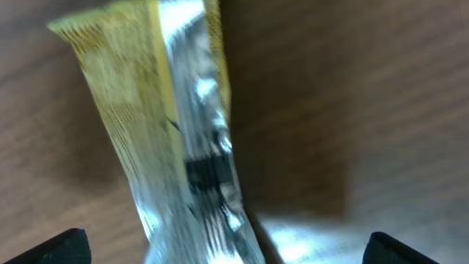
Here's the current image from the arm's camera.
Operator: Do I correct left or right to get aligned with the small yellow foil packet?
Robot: Left.
